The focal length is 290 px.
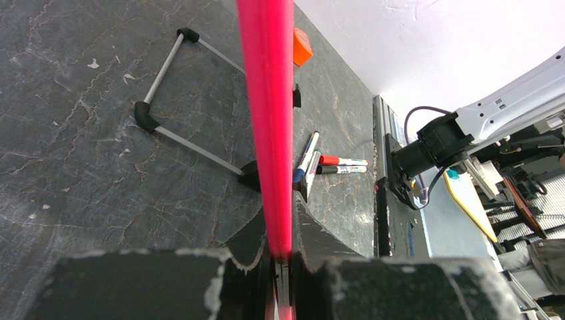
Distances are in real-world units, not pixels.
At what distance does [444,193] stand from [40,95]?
852mm

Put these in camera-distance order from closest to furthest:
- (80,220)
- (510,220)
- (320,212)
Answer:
(80,220) → (320,212) → (510,220)

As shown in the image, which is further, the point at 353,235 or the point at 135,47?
the point at 353,235

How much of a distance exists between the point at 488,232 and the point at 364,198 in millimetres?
670

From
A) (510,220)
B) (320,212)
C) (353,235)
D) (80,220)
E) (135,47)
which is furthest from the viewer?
(510,220)

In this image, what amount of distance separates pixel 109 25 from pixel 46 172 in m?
0.154

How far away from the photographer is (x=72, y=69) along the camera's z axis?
0.668 feet

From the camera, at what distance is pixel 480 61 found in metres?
0.733

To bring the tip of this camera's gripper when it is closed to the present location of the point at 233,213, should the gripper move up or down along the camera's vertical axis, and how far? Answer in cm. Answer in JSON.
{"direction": "down", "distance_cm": 2.5}

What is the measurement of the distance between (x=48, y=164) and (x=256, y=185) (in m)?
0.156

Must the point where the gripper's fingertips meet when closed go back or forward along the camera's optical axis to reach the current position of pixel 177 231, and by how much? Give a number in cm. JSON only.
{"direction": "forward", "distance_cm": 5.1}

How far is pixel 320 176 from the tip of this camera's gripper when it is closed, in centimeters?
22.8

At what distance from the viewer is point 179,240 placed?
198mm

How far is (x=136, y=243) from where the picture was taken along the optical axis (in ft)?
0.582

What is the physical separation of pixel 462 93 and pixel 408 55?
0.193 metres

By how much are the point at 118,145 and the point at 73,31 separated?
10.1 centimetres

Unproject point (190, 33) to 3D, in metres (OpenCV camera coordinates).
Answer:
(-0.107, -0.141, 0.316)

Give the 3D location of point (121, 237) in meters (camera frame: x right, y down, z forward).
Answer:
(-0.100, 0.046, 0.173)

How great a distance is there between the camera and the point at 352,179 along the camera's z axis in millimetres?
439

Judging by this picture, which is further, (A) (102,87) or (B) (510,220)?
(B) (510,220)

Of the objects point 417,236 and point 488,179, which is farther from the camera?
point 488,179

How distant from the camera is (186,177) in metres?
0.228

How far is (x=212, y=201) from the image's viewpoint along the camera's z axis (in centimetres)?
23.4

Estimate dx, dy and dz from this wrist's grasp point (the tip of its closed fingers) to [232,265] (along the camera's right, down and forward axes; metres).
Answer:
(-0.005, -0.005, -0.113)

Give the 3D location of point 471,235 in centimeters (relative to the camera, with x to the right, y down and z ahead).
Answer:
(49.9, 19.9, 77.6)

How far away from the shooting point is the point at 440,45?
2.391 feet

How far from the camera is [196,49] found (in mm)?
322
